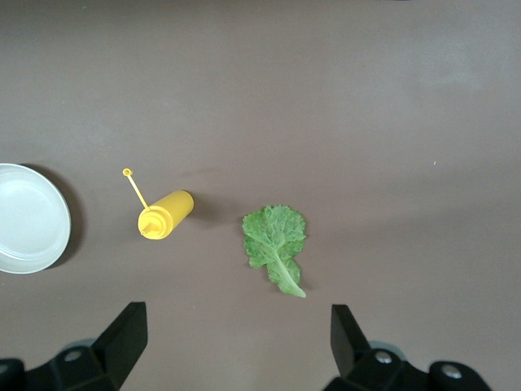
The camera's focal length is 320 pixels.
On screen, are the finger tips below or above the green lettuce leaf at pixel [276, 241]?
In the 2D image, the finger tips are below the green lettuce leaf at pixel [276, 241].

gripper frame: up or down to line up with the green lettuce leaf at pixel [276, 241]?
Go down.

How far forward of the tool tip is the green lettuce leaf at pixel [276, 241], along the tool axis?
Something like 381 mm.

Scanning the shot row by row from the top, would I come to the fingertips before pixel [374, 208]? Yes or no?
No.

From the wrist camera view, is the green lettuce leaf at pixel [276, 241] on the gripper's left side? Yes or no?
No

